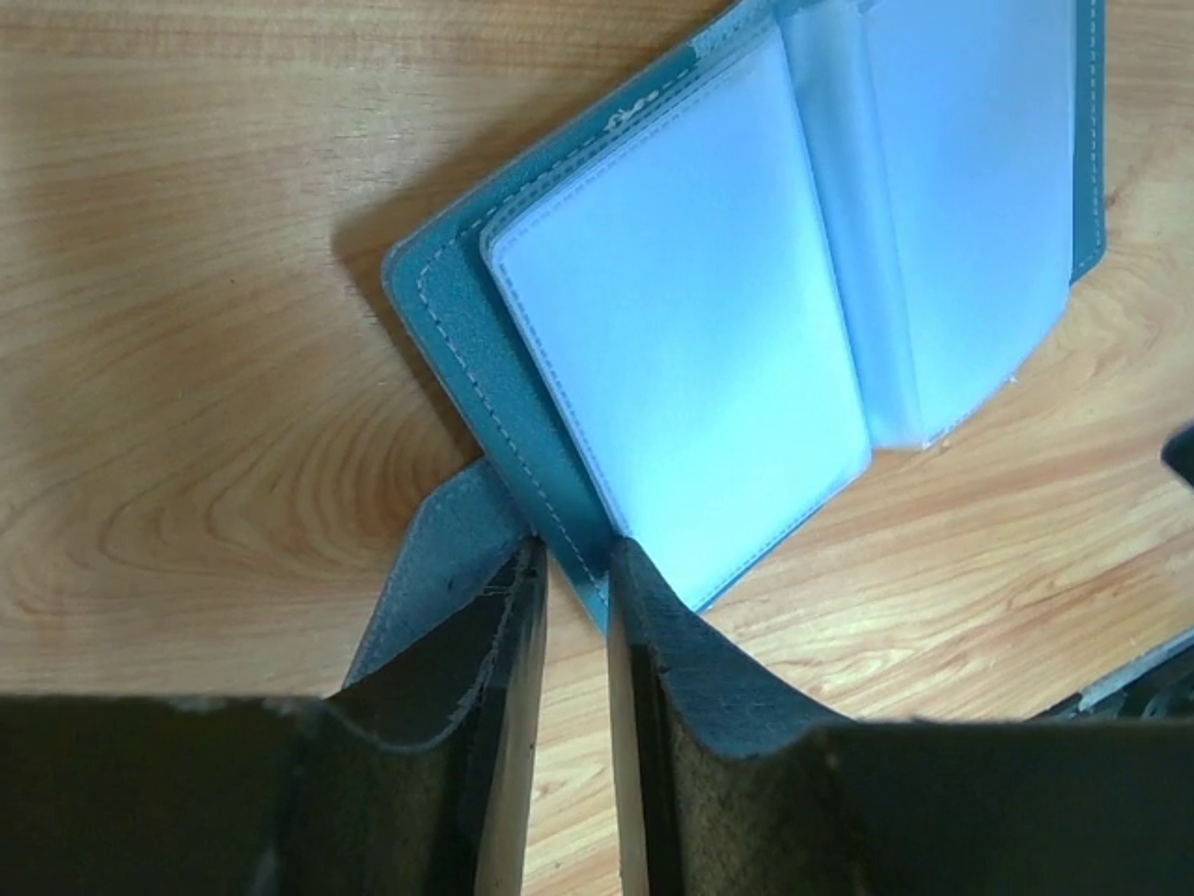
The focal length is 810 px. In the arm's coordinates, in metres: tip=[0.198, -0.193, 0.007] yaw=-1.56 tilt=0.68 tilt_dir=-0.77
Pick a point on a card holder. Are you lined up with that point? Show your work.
Card holder: pixel (700, 307)
Spot straight below the gripper: (572, 550)
Error right in the picture ≈ 0.018 m
Error up in the picture ≈ 0.046 m
Picture right, in the arm's axes = (cos(yaw), sin(yaw)) = (cos(-1.56), sin(-1.56)) = (0.011, -1.000)
Picture up, in the arm's axes = (-sin(yaw), cos(yaw)) = (1.000, 0.011)
Move = error right · picture right + error up · picture up = 0.018 · (0.011, -1.000) + 0.046 · (1.000, 0.011) = (0.046, -0.017) m
Goal = tip + move = (0.198, -0.193) + (0.046, -0.017) = (0.244, -0.210) m
Distance to move = √(0.046² + (-0.017)²) = 0.049 m
Lined up (within 0.02 m)? 0.049 ≥ 0.02, so no
